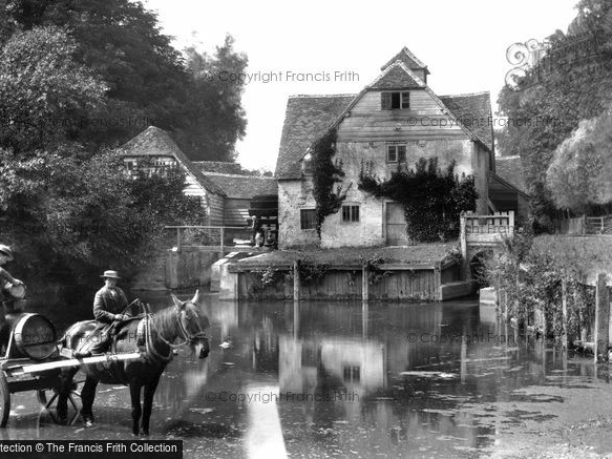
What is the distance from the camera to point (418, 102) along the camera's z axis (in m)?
44.1

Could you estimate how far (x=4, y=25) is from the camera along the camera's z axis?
40266 mm

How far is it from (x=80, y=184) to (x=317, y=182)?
1515 cm

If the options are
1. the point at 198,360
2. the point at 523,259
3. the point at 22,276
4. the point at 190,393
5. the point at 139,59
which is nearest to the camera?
the point at 190,393

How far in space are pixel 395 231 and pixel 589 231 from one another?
11.9m

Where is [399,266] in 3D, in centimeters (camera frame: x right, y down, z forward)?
(424, 167, 3786)

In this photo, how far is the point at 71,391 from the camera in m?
13.3

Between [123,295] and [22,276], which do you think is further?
[22,276]

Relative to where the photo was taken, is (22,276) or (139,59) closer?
(22,276)

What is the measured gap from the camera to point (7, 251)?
521 inches

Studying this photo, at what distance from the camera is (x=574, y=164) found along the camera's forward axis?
42266 millimetres

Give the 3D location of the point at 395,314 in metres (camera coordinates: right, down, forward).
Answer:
(3.50, 3.34, 32.71)

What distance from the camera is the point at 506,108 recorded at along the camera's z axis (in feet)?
241

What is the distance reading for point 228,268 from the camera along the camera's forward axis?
39.2 metres

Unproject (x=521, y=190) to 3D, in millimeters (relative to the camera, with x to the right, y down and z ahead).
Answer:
(14211, -2567, 55260)

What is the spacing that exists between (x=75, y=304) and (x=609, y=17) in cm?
2592

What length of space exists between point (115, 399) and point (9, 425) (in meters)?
2.65

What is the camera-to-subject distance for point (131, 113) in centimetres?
5738

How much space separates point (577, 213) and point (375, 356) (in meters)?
37.0

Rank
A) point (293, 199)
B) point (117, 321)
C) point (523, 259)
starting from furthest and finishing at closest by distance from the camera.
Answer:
1. point (293, 199)
2. point (523, 259)
3. point (117, 321)

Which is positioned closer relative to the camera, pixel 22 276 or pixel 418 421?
pixel 418 421

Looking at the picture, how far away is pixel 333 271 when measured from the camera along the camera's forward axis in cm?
3868

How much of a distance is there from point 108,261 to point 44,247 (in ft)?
10.4
